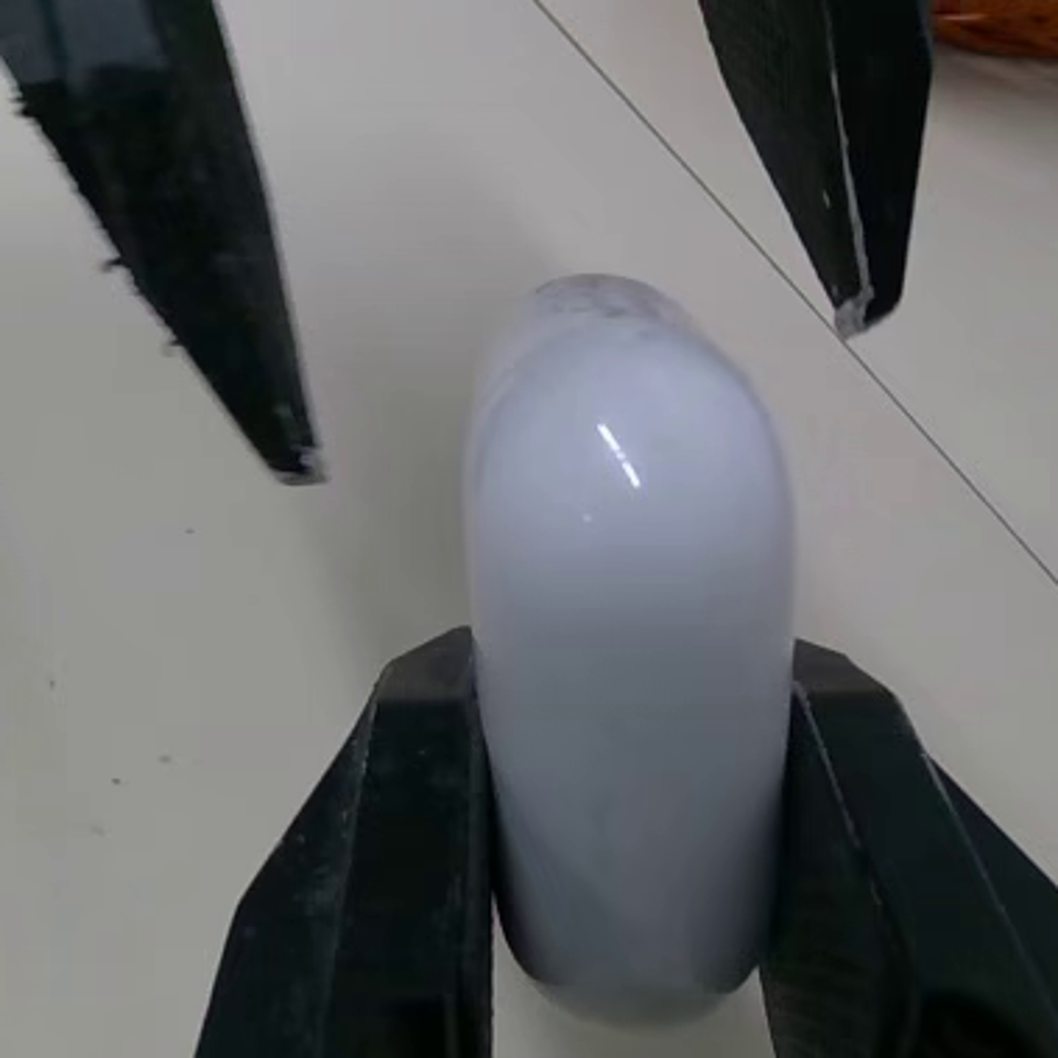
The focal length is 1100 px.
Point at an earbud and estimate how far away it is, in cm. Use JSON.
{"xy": [629, 503], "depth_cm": 6.4}
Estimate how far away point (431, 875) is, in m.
0.06
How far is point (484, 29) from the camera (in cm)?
38.9
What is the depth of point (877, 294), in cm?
8.3
